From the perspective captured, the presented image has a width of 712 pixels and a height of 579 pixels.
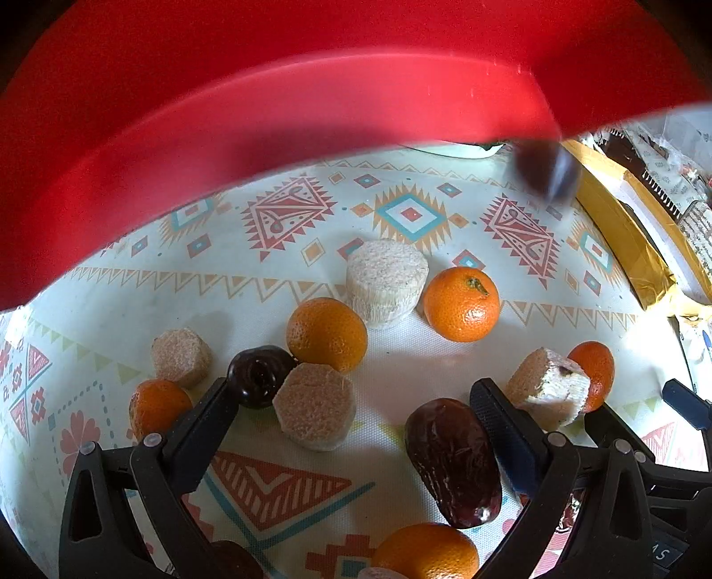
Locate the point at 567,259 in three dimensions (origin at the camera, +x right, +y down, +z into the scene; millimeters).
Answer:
(170, -33, 169)

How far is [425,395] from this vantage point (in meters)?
0.115

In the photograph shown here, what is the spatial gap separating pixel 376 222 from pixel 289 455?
0.153 metres

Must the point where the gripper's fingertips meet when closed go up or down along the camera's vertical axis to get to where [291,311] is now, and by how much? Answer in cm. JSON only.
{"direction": "up", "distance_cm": 2.9}

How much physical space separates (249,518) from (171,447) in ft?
0.170

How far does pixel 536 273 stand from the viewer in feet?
0.522

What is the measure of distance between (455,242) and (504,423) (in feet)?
0.420

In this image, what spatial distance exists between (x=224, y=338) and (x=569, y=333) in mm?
201

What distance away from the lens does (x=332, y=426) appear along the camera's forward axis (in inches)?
3.05

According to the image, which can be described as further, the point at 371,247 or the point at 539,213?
the point at 539,213

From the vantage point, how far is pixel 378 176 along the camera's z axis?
226 mm

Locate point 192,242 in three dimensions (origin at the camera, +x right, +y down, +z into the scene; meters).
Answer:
(-0.123, -0.044, 0.177)

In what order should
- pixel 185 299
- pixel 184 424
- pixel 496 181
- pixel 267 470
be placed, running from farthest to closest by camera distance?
pixel 496 181
pixel 185 299
pixel 267 470
pixel 184 424

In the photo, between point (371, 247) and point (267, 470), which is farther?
point (371, 247)

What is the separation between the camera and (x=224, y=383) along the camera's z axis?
0.097 m

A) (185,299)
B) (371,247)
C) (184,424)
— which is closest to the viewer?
(184,424)

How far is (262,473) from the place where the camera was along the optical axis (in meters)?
0.093

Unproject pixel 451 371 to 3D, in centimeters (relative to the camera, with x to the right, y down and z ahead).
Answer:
(4.6, 3.4, 12.1)

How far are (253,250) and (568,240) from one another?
0.839 ft

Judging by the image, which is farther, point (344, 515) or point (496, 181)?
point (496, 181)

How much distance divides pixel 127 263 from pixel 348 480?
224 mm

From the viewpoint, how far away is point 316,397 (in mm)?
83

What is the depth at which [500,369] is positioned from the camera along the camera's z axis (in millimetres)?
121

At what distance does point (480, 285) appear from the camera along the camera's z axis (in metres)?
0.111

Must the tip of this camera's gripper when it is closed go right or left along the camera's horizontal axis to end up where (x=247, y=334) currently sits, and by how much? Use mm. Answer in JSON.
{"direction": "left", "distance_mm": 56}

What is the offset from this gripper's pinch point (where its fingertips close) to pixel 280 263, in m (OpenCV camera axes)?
(-0.046, -0.057, 0.031)

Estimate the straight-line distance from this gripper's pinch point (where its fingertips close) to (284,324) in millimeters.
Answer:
43
